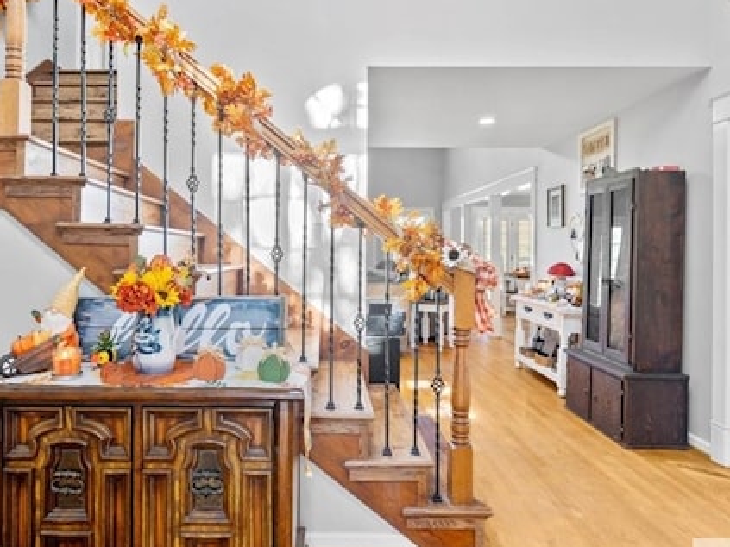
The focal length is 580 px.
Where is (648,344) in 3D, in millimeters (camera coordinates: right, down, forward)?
(1882, 465, 4069)

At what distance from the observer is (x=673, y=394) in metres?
4.04

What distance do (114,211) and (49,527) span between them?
136 cm

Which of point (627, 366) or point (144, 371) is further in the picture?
point (627, 366)

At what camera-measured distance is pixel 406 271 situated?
8.27 ft

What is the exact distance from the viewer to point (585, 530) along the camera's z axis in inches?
112

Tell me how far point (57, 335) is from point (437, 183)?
11.4m

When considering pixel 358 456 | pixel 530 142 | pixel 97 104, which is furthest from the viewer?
pixel 530 142

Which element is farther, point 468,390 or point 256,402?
point 468,390

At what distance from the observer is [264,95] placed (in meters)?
2.49

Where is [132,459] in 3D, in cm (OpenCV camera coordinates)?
(-80, 64, 196)

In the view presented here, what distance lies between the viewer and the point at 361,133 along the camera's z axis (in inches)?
141

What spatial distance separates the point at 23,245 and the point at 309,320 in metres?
1.69

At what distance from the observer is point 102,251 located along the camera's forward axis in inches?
89.9

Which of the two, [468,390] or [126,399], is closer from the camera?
[126,399]

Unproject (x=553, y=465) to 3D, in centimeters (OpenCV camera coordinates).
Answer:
(112, 115, 365)

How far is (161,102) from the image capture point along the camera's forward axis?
11.8ft

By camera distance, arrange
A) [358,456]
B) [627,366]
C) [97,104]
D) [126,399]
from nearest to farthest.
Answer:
1. [126,399]
2. [358,456]
3. [97,104]
4. [627,366]

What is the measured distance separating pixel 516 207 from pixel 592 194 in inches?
267

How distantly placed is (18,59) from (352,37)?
198 centimetres

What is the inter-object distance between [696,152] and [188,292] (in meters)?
3.55

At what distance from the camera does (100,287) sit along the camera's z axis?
2300mm

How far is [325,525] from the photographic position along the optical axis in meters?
2.54
